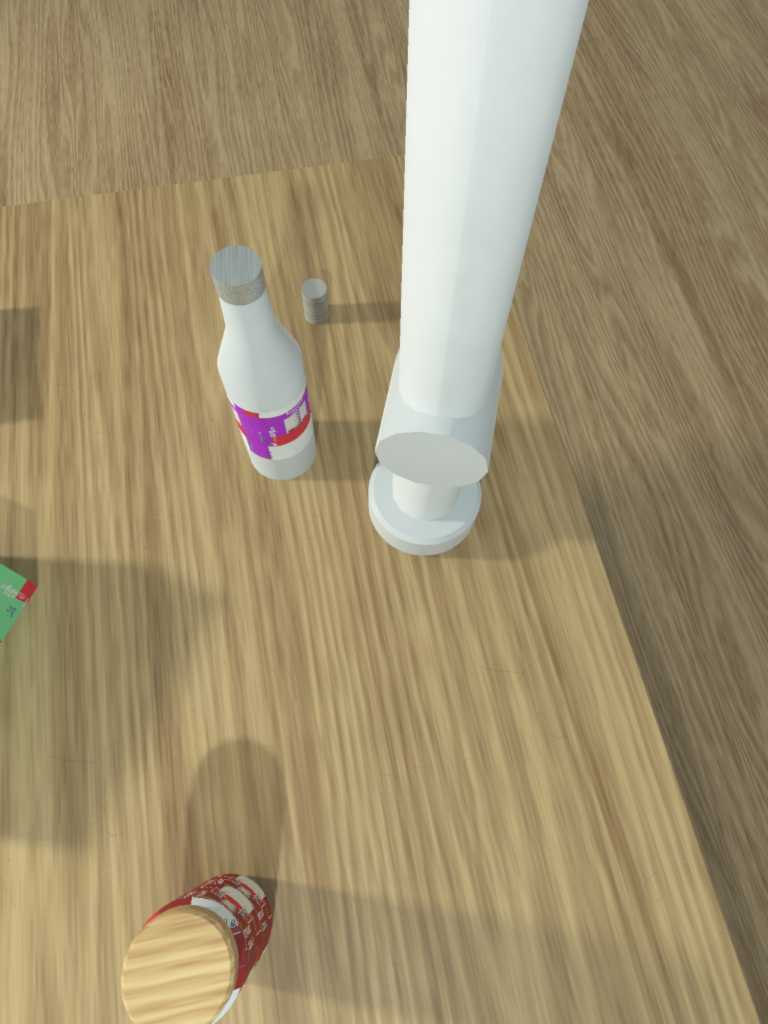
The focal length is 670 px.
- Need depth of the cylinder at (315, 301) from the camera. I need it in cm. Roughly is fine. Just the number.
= 62
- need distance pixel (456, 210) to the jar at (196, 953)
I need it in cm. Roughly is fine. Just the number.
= 37
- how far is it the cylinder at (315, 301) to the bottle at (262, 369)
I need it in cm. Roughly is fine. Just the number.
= 20
